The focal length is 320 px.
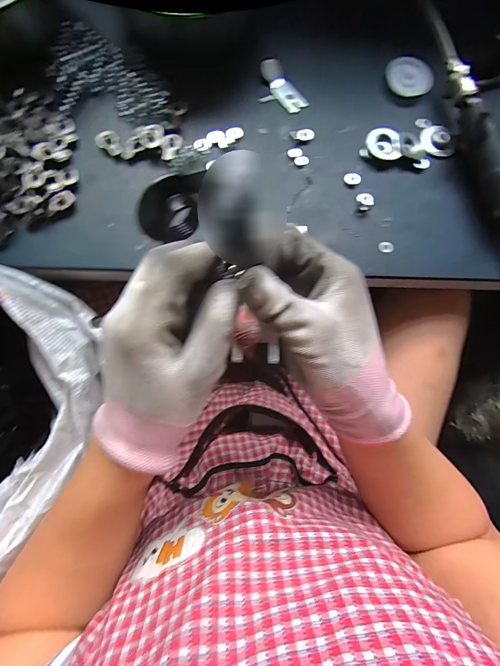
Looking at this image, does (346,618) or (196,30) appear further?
(196,30)

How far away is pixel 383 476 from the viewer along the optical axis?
25.2 centimetres

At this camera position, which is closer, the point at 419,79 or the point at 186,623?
the point at 186,623

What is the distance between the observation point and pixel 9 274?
0.997ft

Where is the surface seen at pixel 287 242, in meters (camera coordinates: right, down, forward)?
(0.022, -0.053, 0.190)

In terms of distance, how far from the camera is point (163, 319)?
0.536 feet

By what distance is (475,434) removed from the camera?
1.542 feet

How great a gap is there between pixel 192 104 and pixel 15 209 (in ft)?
0.70

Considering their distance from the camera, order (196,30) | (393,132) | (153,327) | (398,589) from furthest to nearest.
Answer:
1. (393,132)
2. (196,30)
3. (398,589)
4. (153,327)

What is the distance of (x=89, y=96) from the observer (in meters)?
0.34

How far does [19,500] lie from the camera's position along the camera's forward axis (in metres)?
0.27

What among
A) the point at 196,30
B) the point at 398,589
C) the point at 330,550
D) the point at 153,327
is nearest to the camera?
the point at 153,327

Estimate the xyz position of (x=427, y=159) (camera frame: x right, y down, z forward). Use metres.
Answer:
(0.203, -0.198, 0.366)

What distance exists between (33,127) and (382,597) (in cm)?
47.3

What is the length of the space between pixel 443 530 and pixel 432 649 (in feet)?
0.41

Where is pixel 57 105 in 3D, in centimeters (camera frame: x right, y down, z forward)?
(-19.7, -23.2, 32.8)

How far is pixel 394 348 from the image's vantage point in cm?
40.1

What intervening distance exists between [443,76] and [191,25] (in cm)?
28.6

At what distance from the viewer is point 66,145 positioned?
0.33m

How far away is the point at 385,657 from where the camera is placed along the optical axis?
0.15 meters

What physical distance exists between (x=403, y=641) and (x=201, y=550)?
0.395 ft

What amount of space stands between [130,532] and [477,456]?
0.51 meters
